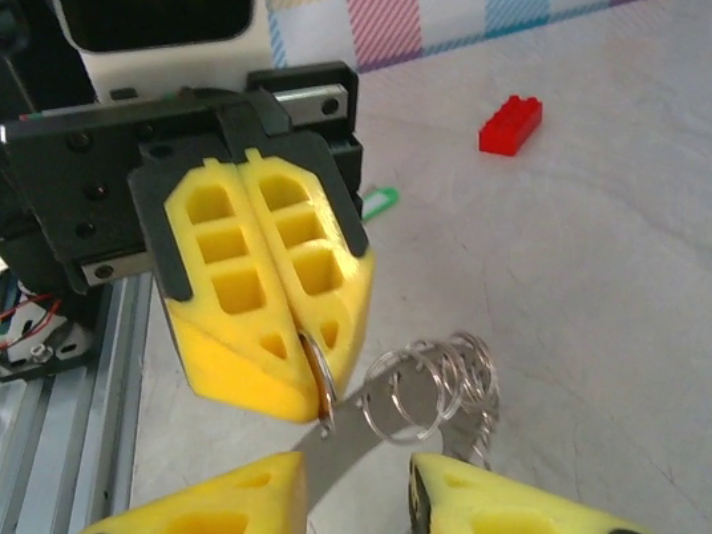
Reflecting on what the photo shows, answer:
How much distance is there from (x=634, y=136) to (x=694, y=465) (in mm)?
292

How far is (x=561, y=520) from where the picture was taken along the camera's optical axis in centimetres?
6.6

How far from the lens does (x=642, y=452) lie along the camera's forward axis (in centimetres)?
24.0

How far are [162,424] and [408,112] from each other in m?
0.380

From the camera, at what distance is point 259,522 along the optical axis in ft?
0.216

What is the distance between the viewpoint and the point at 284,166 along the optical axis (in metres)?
0.136

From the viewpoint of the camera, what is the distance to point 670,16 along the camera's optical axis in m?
0.597

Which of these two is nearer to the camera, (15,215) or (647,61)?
(15,215)

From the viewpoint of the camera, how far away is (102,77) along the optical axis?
0.461 ft

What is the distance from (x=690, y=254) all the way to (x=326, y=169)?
0.939ft

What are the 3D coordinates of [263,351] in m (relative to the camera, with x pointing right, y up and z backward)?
(-0.020, -0.018, -0.110)

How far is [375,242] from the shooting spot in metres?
0.389

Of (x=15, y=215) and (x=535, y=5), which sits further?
(x=535, y=5)

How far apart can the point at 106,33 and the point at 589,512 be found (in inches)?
5.55

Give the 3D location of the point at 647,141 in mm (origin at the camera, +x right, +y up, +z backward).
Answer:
(236, 101, -425)

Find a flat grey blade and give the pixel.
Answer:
[357,431]

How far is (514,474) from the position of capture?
0.797ft

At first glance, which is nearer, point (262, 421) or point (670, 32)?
point (262, 421)
